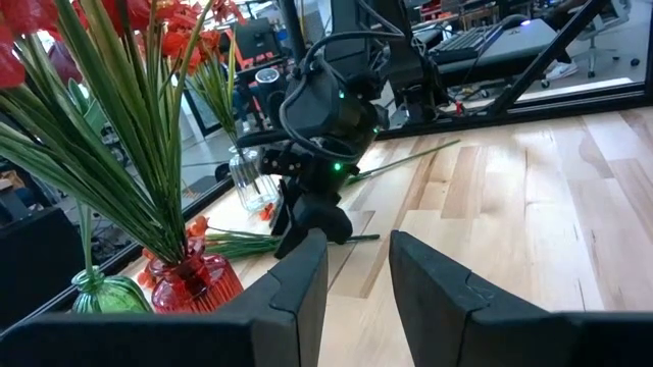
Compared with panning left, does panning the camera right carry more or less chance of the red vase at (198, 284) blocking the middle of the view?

less

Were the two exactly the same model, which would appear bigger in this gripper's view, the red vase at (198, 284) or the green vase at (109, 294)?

the red vase

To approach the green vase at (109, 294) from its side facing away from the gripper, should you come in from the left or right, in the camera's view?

left

